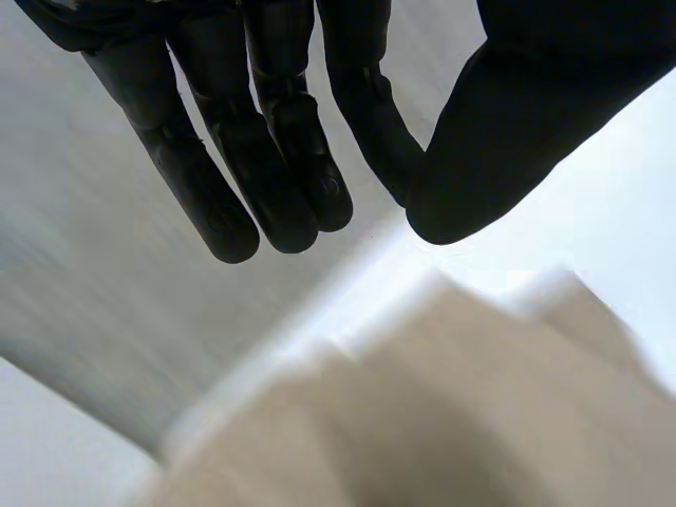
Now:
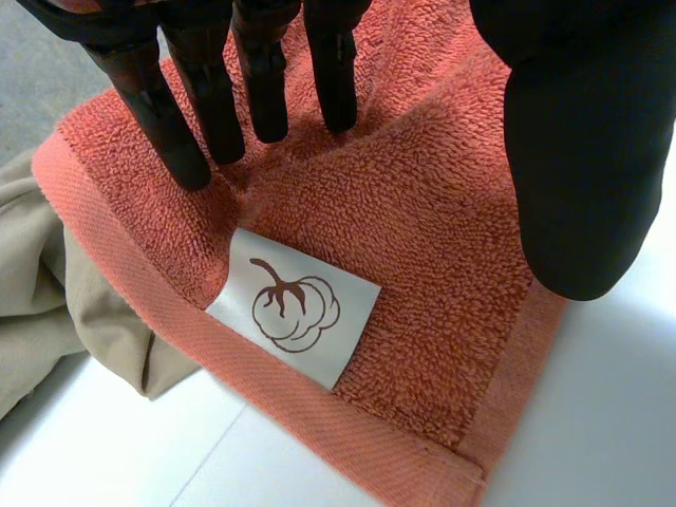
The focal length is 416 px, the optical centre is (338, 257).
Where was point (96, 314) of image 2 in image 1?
out of view
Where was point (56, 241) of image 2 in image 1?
out of view
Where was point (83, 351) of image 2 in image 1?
out of view
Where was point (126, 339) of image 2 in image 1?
out of view
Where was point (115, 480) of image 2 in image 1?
out of view
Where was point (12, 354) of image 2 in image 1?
out of view
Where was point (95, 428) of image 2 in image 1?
out of view
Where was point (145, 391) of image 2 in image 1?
out of view
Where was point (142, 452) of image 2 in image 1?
out of view
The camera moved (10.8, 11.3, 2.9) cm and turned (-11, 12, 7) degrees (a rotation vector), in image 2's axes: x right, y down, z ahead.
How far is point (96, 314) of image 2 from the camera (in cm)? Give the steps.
Same point in image 1: out of view, so can't triangulate
Depth ~ 18.7 cm
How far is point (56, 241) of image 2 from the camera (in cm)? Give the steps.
Same point in image 1: out of view, so can't triangulate
Depth ~ 20.3 cm
